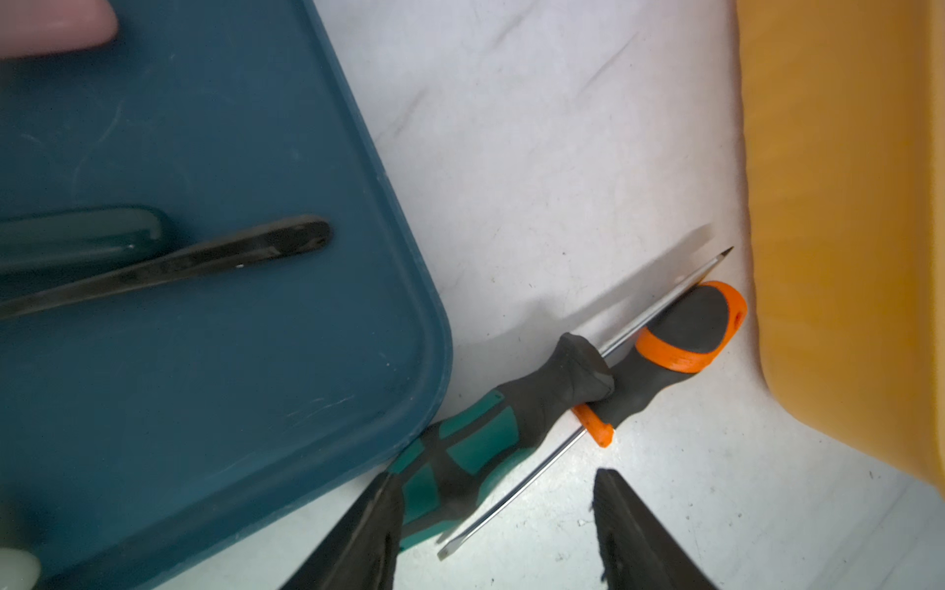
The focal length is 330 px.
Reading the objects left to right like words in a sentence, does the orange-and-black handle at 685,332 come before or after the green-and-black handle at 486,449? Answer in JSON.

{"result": "after"}

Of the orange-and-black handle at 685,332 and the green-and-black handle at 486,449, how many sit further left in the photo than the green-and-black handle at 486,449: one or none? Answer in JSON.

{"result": "none"}

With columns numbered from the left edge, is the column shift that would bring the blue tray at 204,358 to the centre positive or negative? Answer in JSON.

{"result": "positive"}

